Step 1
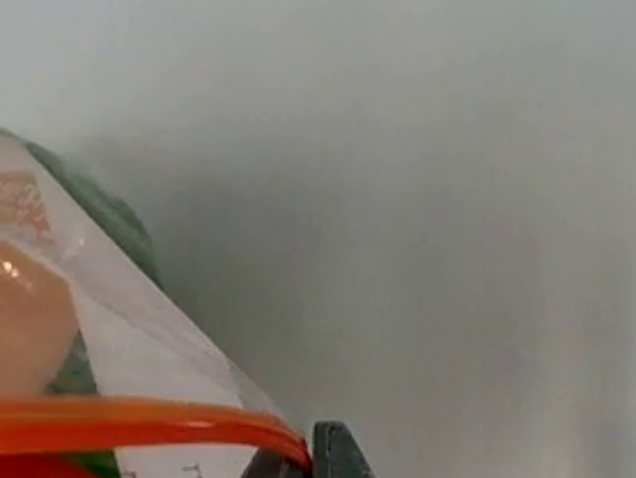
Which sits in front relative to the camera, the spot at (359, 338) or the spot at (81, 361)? spot at (81, 361)
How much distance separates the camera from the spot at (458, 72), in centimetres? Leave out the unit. 28.4
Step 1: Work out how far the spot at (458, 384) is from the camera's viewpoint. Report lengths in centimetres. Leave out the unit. 26.2
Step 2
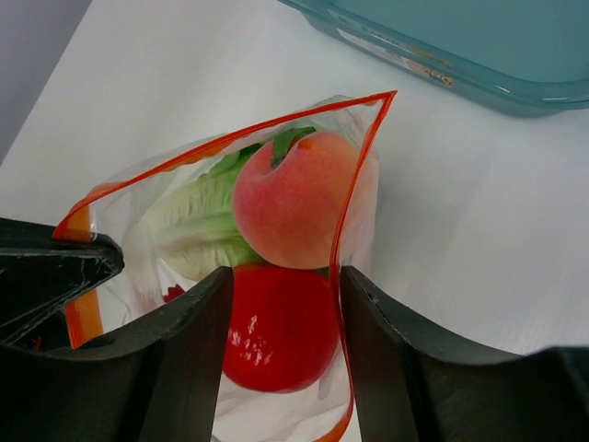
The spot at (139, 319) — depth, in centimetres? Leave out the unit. 9.0
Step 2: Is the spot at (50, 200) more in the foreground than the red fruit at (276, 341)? no
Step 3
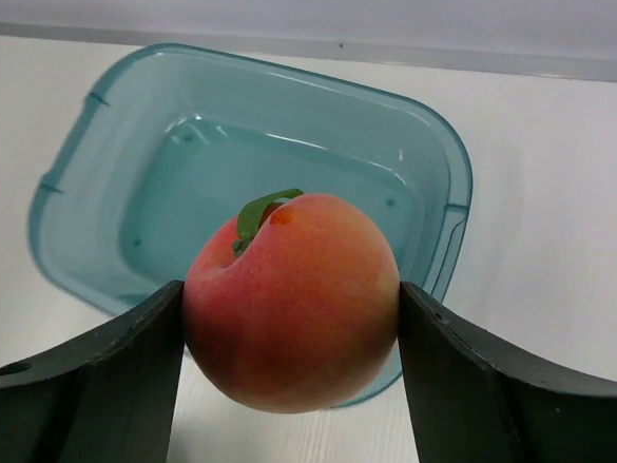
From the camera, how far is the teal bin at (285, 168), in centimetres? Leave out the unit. 42.4
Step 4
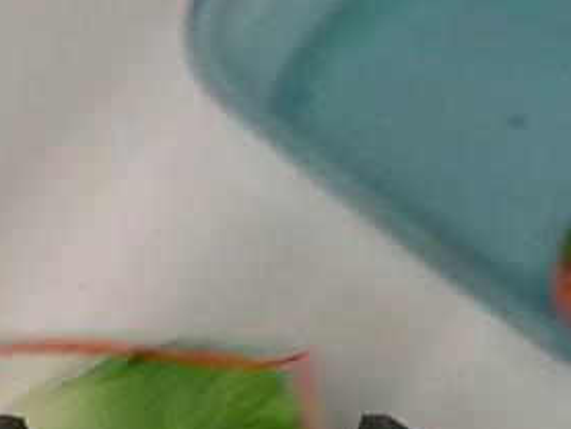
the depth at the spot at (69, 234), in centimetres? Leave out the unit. 53.3
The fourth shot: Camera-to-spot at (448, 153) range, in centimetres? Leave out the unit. 51.2
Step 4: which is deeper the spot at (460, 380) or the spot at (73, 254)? spot at (73, 254)
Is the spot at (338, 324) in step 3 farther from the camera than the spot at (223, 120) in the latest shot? no
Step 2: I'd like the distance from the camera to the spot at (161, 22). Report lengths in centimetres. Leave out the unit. 49.7
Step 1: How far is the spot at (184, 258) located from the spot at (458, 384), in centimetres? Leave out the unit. 11.2
